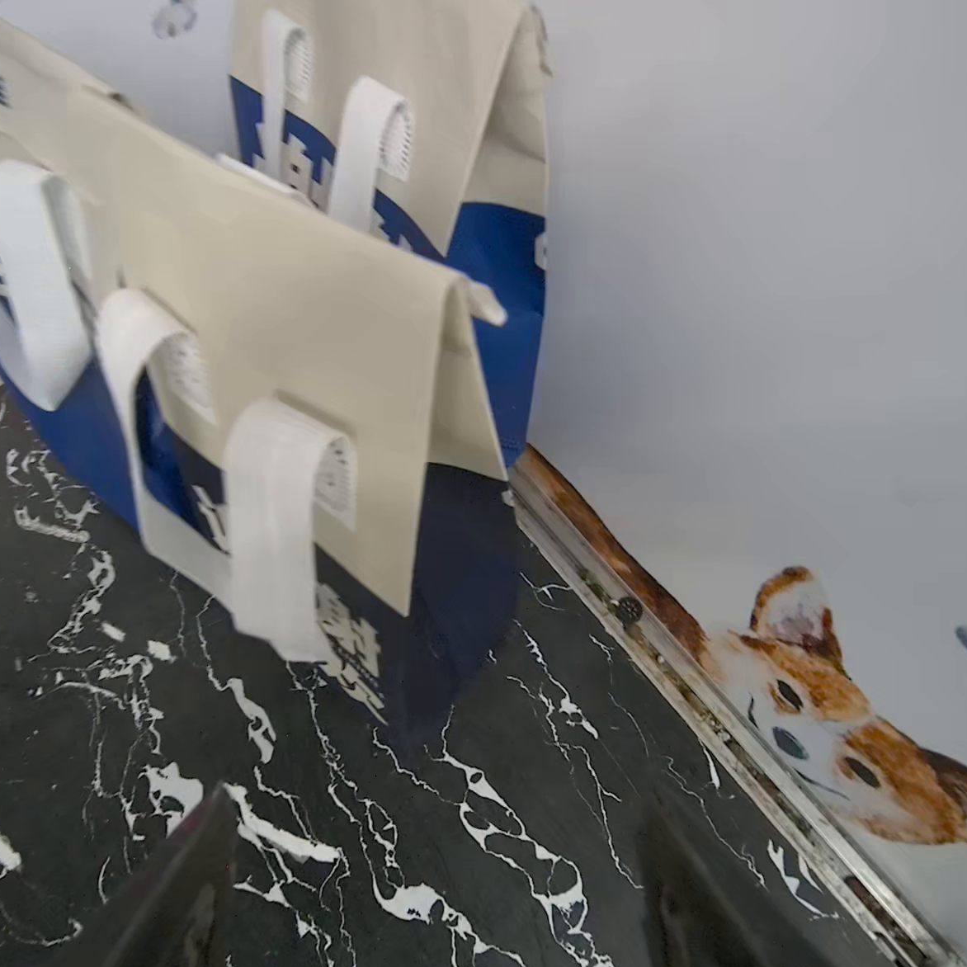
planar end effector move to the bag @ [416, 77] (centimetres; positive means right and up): (-1.2, +13.1)
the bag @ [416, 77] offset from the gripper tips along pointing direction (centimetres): 20.5
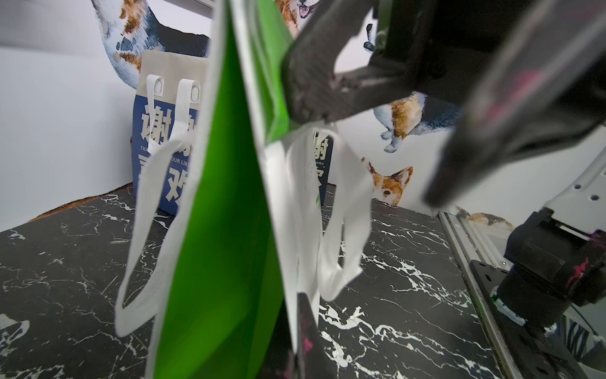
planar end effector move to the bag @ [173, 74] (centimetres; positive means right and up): (-19.6, +8.3)
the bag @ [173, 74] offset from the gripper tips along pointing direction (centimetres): 31.5
